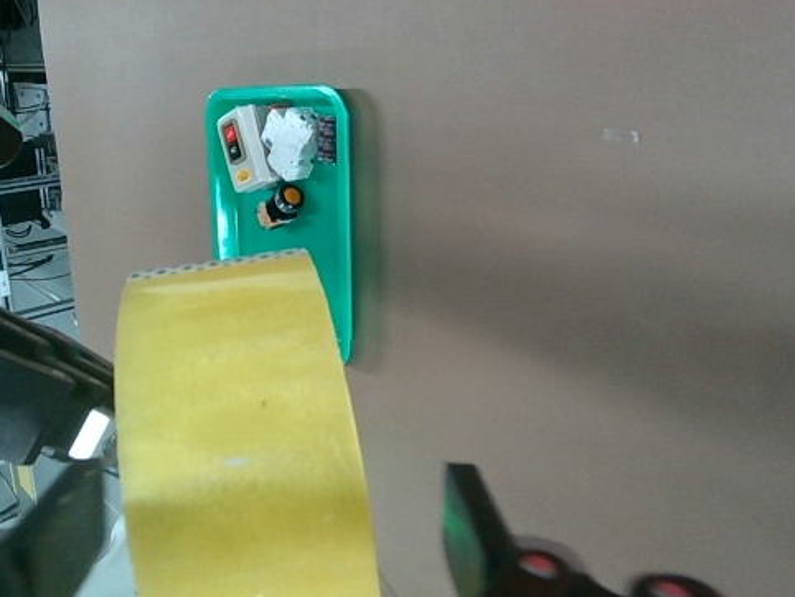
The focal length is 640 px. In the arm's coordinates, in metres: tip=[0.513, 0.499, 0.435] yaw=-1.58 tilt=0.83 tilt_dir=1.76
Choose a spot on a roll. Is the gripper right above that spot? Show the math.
Roll: pixel (236, 429)
Going straight down, the gripper lands at: (278, 482)
Error right in the image ≈ 0.003 m
Error up in the image ≈ 0.022 m
Image right, in the arm's axes = (cos(yaw), sin(yaw)) = (cos(-1.58), sin(-1.58)) = (-0.009, -1.000)
Image up, in the arm's axes = (-sin(yaw), cos(yaw)) = (1.000, -0.009)
Move = error right × image right + error up × image up = 0.003 × (-0.009, -1.000) + 0.022 × (1.000, -0.009) = (0.022, -0.003) m
Target = tip + move = (0.513, 0.499) + (0.022, -0.003) = (0.535, 0.496) m
Length of the move = √(0.022² + (-0.003)²) = 0.022 m
Lined up (within 0.02 m)? 0.022 ≥ 0.02, so no
